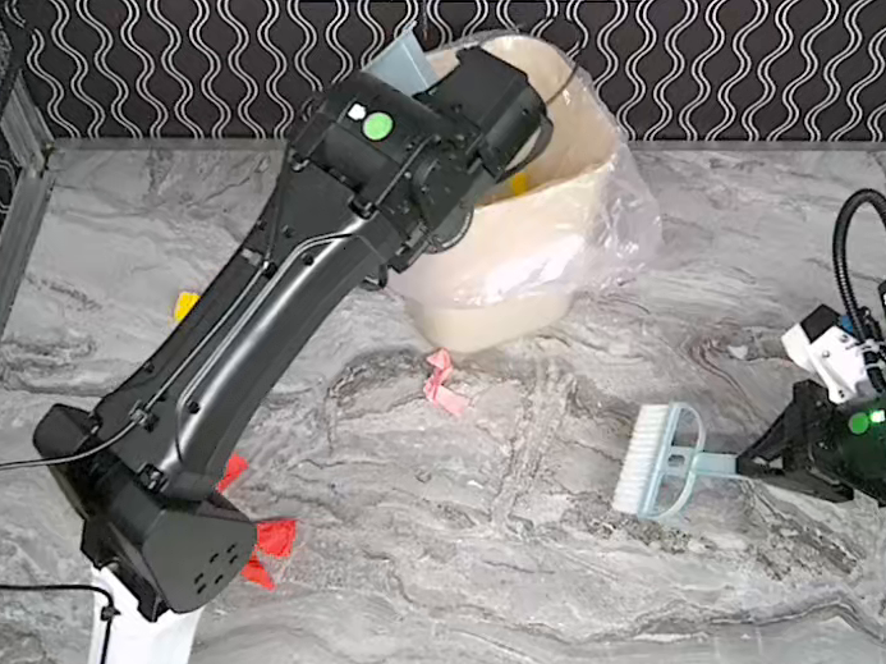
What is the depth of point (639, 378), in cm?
101.9
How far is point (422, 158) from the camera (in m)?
0.490
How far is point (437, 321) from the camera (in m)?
1.002
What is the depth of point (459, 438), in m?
0.976
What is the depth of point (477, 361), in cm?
102.0
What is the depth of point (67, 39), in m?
1.148
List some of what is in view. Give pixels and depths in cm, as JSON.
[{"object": "pink paper scrap near bin", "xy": [448, 399], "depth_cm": 98.5}]
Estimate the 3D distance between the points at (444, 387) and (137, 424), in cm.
54.2
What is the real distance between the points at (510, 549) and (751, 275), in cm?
43.8
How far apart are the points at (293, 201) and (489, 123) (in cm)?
13.8
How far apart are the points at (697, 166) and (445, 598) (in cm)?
62.7
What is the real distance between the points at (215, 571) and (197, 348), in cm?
14.0
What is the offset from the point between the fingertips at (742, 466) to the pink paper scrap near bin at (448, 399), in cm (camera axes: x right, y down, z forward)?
-23.6, -2.0, 21.4
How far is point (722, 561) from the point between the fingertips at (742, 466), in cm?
17.3
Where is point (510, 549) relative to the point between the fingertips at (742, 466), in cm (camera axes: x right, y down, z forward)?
-17.7, 10.8, 13.1
